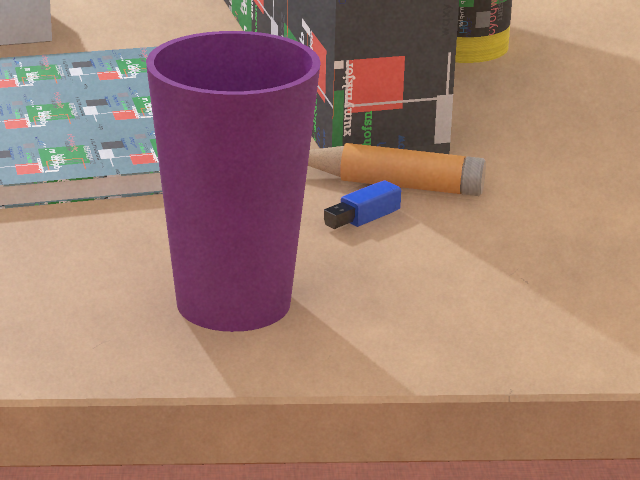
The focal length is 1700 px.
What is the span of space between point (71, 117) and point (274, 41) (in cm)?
19.1

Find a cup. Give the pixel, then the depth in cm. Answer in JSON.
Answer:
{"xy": [233, 170], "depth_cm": 63.4}

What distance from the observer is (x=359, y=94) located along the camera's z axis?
0.799 meters

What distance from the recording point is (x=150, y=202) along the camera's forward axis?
77.5 cm

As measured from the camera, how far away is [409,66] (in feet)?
2.622

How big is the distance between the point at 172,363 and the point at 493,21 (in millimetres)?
360

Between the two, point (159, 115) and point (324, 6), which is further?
point (324, 6)

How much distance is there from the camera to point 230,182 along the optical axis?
2.088ft

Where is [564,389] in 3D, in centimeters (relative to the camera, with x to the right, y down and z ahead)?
(9.2, 5.6, 64.1)

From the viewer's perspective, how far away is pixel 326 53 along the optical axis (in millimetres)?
800

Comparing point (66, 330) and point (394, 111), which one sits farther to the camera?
point (394, 111)

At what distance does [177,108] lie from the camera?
627 mm

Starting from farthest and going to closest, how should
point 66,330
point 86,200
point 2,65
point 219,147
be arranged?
point 2,65, point 86,200, point 66,330, point 219,147

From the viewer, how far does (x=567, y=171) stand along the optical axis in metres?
0.815

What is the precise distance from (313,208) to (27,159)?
13.4cm

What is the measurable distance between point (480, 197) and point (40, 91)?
0.764ft

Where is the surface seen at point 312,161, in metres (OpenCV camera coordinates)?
(-0.004, -0.037, 0.797)

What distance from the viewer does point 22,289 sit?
27.57 inches
